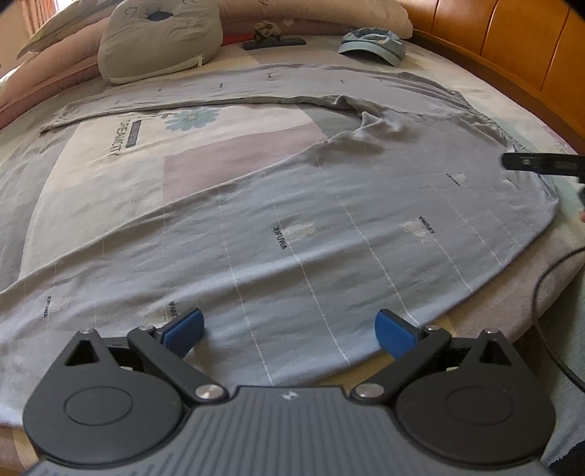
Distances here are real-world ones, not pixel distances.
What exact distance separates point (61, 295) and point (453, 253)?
0.997 ft

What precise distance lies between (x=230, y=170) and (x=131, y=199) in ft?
0.313

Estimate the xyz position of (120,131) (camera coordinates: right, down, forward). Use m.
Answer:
(-0.232, -0.159, 0.296)

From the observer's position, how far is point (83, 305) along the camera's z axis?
0.490ft

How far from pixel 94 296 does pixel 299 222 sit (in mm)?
159

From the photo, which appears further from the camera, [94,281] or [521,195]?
[521,195]

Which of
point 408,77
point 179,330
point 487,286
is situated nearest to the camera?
point 179,330

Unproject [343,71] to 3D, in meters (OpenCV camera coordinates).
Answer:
(0.098, -0.321, 0.417)

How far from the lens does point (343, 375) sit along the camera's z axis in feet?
0.447

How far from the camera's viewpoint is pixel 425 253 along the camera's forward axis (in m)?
0.182

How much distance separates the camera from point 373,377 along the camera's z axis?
6.6 centimetres

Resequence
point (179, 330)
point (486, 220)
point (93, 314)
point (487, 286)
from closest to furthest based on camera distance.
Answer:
point (179, 330) < point (93, 314) < point (487, 286) < point (486, 220)

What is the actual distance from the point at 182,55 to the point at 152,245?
0.483m

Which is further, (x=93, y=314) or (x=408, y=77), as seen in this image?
(x=408, y=77)

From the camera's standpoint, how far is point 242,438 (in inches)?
1.76

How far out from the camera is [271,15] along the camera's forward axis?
58.3 cm

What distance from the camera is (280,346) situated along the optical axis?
0.144 metres

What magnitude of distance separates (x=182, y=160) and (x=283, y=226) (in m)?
0.137

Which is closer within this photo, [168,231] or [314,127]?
[168,231]

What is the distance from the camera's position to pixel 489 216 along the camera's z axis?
20.8 cm

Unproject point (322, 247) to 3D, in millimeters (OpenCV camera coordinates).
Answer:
(22, 0, 182)

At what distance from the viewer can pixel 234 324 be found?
0.494 ft

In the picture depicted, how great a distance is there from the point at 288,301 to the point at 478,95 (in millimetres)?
646
